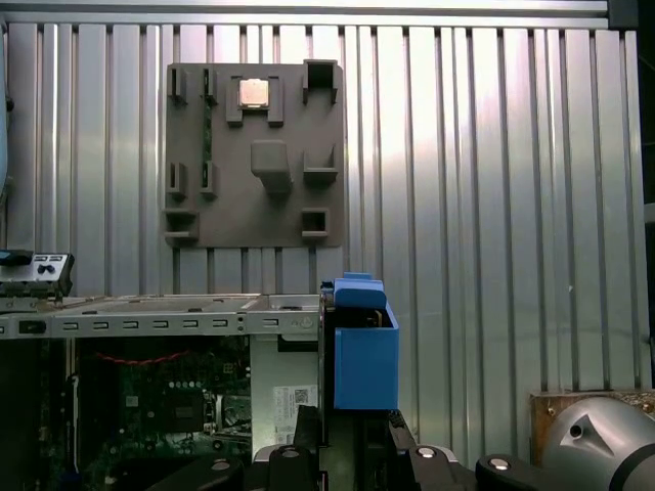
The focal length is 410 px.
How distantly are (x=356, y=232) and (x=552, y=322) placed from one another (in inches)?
10.34

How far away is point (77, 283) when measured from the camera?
463mm

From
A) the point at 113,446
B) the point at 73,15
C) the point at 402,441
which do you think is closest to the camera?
the point at 402,441

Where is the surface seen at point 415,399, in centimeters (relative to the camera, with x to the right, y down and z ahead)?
(10.4, 17.7, 47.9)

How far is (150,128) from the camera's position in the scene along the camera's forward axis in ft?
1.551

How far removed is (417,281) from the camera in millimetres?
483

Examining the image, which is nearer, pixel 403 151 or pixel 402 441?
pixel 402 441

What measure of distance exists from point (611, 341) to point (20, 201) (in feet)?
2.375

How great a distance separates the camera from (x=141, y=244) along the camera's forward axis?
0.468 meters

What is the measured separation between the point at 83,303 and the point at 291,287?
0.694 feet

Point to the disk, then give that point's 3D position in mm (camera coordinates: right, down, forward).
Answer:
(364,353), at (12, 32, 126)

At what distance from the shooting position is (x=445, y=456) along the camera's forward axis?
0.111m

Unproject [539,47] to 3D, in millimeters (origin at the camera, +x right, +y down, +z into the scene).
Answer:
(266, -254, 501)

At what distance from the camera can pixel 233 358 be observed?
452 mm

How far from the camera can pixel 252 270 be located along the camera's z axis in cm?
47.3

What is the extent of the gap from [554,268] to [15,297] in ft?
1.841

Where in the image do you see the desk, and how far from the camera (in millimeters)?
(492, 153), 492 millimeters

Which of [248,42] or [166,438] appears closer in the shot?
[166,438]

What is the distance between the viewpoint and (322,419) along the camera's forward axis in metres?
0.135
